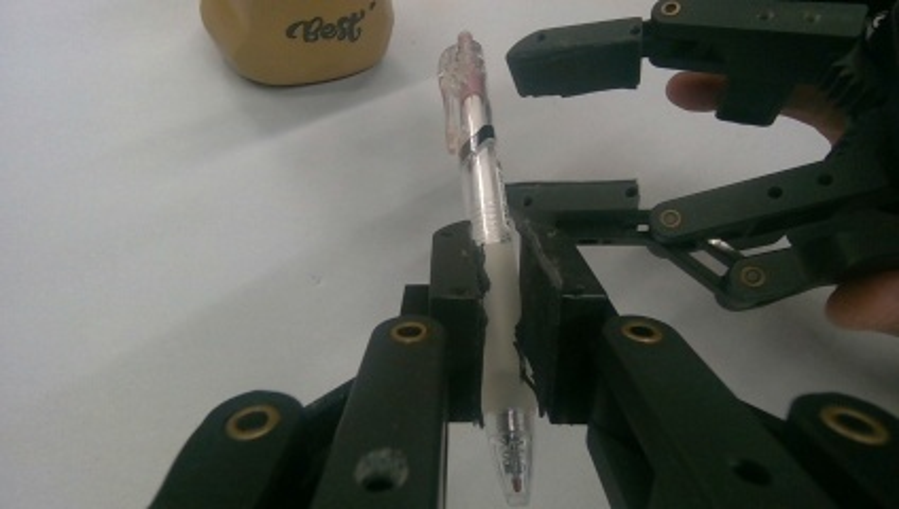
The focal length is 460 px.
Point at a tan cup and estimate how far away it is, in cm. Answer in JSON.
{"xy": [291, 41], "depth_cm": 19.0}
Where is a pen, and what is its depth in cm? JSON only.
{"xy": [507, 395], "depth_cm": 8.3}
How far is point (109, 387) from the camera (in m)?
0.140
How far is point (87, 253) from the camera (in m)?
0.158
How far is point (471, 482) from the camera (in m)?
0.149
